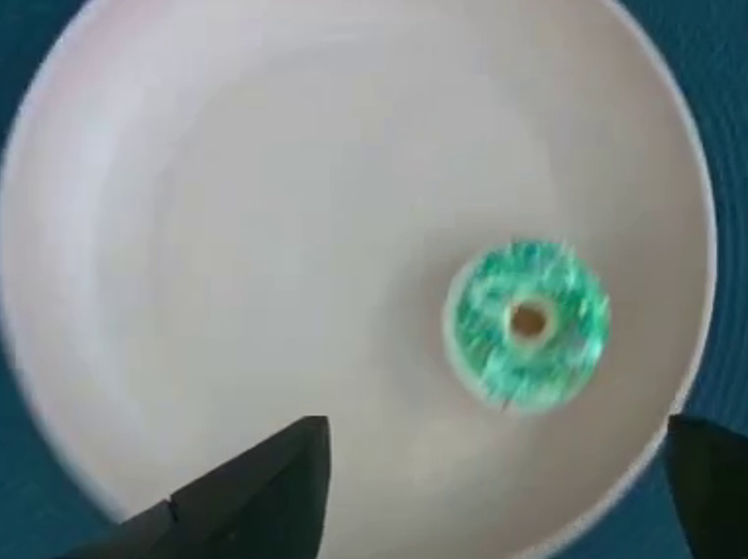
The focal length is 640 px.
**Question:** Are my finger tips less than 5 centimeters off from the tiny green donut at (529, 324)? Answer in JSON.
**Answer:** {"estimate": false}

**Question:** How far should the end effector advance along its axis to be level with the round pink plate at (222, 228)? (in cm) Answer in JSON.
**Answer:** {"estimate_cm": 9.4}

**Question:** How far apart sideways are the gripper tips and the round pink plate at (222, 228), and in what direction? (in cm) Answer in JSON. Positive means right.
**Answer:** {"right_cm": -7.9}

